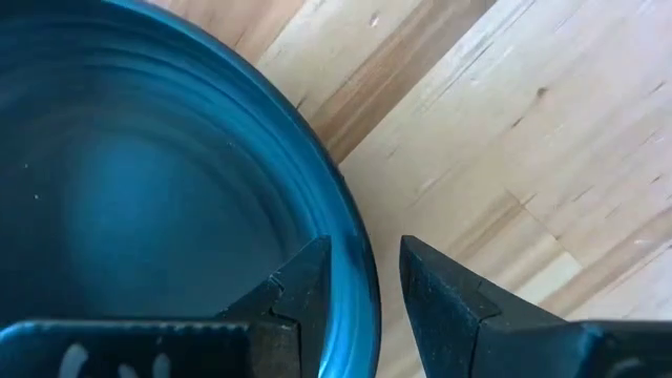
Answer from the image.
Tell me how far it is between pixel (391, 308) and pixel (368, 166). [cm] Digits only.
5.6
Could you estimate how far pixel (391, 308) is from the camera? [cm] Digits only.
13.2
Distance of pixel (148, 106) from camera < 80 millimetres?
No.
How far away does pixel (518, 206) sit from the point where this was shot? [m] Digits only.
0.117
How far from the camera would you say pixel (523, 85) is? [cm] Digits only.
10.9
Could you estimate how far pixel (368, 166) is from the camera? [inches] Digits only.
4.7
